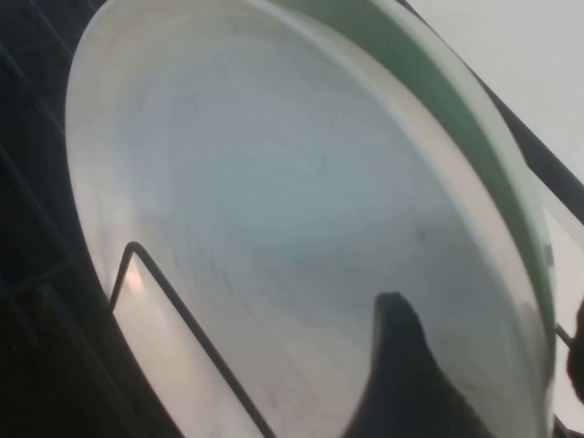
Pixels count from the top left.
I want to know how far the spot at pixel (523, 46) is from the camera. 27.1 cm
